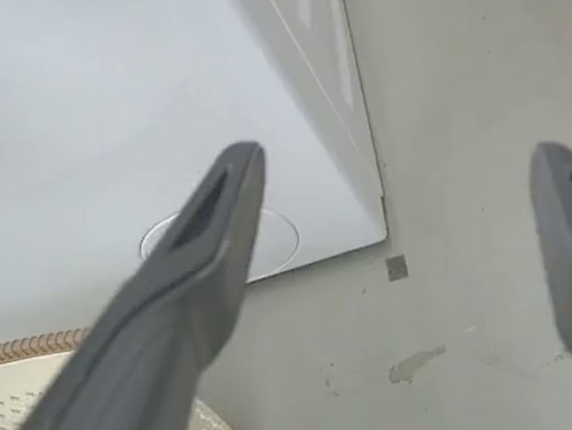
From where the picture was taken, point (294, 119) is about 392 millimeters away.
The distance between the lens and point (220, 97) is 372 millimeters.
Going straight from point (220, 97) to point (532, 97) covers 322 millimeters.
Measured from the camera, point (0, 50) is 334 millimeters away.
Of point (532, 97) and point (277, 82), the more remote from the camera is point (532, 97).
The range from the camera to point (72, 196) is 435 millimeters.
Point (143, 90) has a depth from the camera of 362 millimeters.
